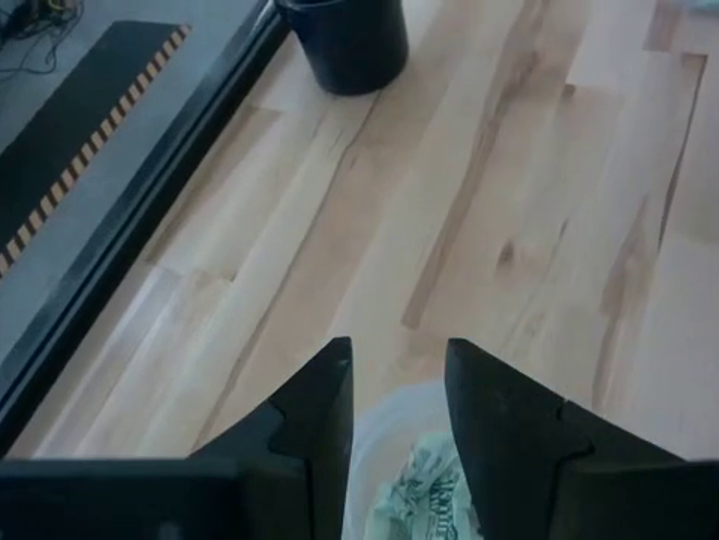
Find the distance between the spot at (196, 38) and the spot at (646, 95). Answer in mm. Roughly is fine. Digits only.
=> 2184
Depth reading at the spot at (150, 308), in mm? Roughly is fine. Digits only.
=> 369
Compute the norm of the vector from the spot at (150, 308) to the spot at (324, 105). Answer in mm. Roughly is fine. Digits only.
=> 222
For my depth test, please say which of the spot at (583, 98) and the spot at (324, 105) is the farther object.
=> spot at (324, 105)
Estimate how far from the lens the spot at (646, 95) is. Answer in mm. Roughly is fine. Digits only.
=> 344
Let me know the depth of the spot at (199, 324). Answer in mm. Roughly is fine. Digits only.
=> 350
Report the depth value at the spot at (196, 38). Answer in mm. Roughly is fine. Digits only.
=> 2115
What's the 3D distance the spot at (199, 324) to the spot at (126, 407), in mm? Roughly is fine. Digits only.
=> 75
